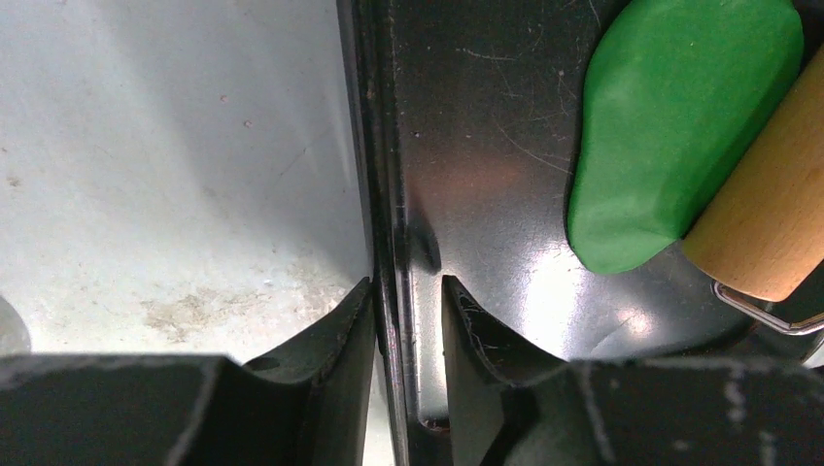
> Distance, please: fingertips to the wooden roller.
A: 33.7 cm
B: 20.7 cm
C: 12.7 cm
C
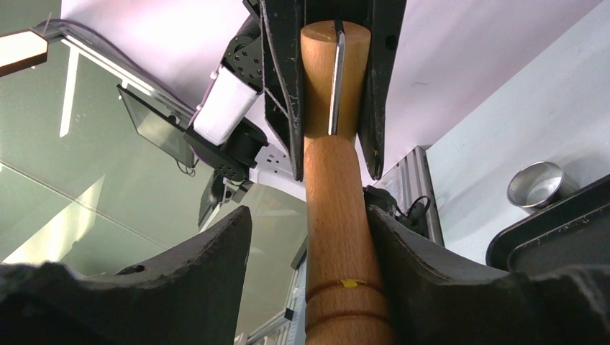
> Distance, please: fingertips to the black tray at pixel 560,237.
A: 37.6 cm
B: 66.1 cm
A
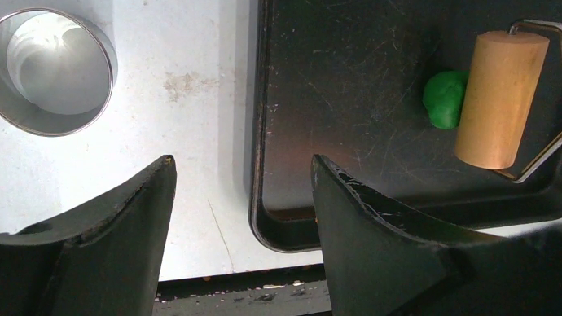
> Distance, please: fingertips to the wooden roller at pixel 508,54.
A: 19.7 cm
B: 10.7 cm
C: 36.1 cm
A
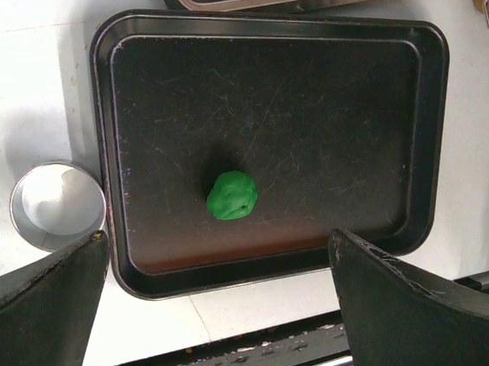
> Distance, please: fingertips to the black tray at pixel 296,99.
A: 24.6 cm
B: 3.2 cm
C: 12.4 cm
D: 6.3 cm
A
